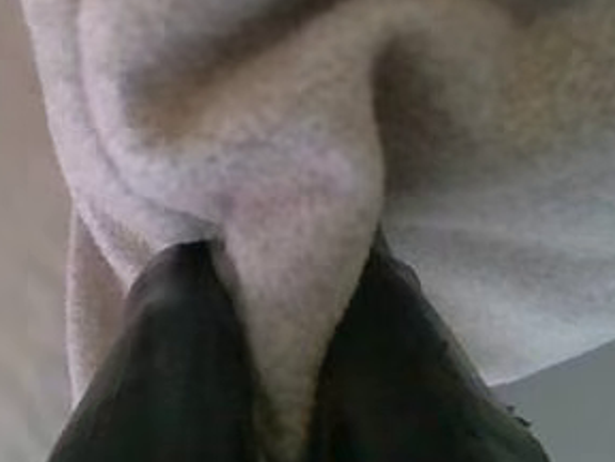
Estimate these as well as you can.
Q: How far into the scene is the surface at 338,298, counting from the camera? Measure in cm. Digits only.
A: 6.6
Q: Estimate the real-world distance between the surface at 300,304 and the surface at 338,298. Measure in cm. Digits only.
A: 0.3
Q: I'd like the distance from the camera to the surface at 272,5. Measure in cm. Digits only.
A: 6.3
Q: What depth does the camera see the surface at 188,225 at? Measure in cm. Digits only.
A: 6.9
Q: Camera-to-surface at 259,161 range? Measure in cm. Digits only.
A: 6.4
